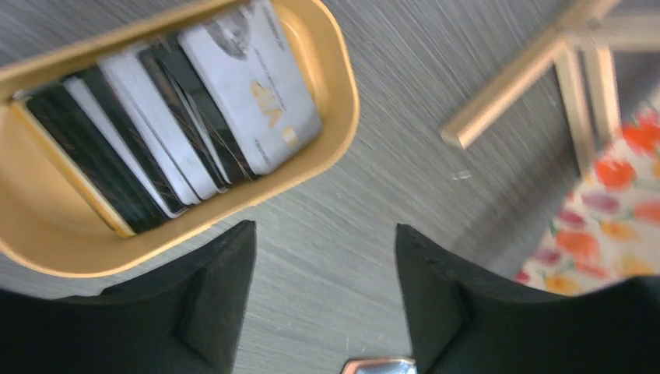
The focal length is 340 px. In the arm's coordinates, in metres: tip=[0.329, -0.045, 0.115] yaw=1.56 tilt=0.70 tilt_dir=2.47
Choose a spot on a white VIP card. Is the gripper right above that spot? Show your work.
White VIP card: at (236, 48)
Spot straight below the gripper: (281, 191)
Offset right in the picture ≈ -0.015 m
Offset up in the picture ≈ 0.078 m
Picture right, in the arm's axes = (cos(yaw), sin(yaw)) = (cos(1.56), sin(1.56)) = (0.011, 1.000)
Picture up, in the arm's axes = (-sin(yaw), cos(yaw)) = (-1.000, 0.011)
Move = offset right · picture right + offset up · picture up = -0.015 · (0.011, 1.000) + 0.078 · (-1.000, 0.011) = (-0.078, -0.014) m
New position = tip + move = (0.329, -0.045) + (-0.078, -0.014) = (0.251, -0.059) m
Length of the move = √((-0.078)² + (-0.014)²) = 0.079 m
Lined up (within 0.02 m)? 0.079 ≥ 0.02, so no
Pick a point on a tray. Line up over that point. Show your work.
Tray: at (58, 239)
Spot straight below the gripper: (281, 191)
Offset right in the picture ≈ -0.116 m
Offset up in the picture ≈ -0.019 m
Picture right, in the arm's axes = (cos(yaw), sin(yaw)) = (cos(1.56), sin(1.56)) = (0.011, 1.000)
Picture up, in the arm's axes = (-sin(yaw), cos(yaw)) = (-1.000, 0.011)
Move = offset right · picture right + offset up · picture up = -0.116 · (0.011, 1.000) + (-0.019) · (-1.000, 0.011) = (0.018, -0.116) m
New position = tip + move = (0.329, -0.045) + (0.018, -0.116) = (0.347, -0.161) m
Length of the move = √(0.018² + (-0.116)²) = 0.117 m
Lined up to begin with (within 0.02 m)? 0.117 ≥ 0.02, so no
